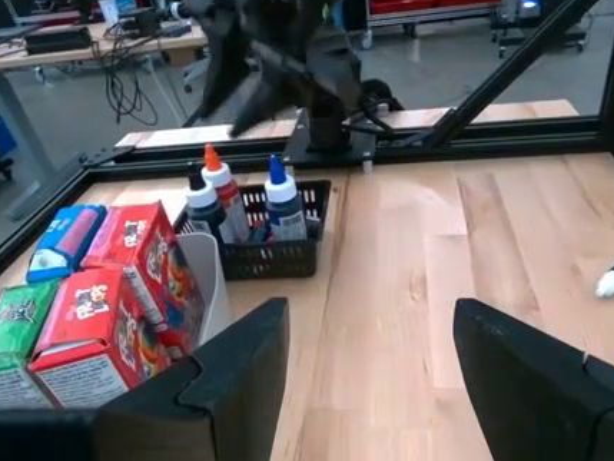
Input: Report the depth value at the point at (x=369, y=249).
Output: Looks like 481 mm.
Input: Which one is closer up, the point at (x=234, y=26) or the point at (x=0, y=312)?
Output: The point at (x=0, y=312) is nearer the lens.
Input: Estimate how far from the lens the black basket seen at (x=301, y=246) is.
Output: 430 mm from the camera.
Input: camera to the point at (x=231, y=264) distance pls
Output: I'd estimate 455 mm.
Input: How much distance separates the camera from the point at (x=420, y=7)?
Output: Its depth is about 3987 mm.
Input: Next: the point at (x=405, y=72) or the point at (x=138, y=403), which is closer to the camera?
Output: It looks like the point at (x=138, y=403) is nearer.
